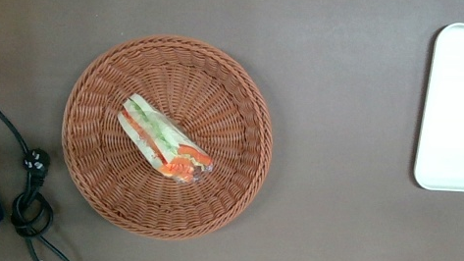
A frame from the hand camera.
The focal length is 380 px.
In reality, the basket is 11 inches wide.
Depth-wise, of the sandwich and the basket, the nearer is the sandwich.
